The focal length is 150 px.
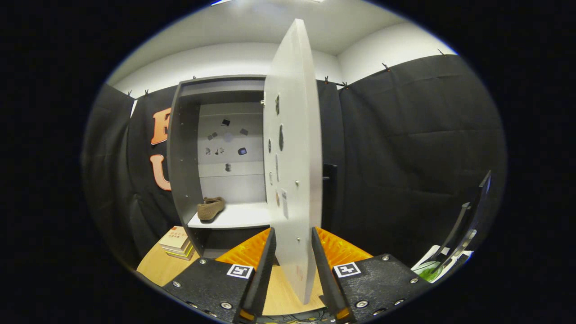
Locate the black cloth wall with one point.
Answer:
[404, 157]

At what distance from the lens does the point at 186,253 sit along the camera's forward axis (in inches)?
4.93

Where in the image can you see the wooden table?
[155, 267]
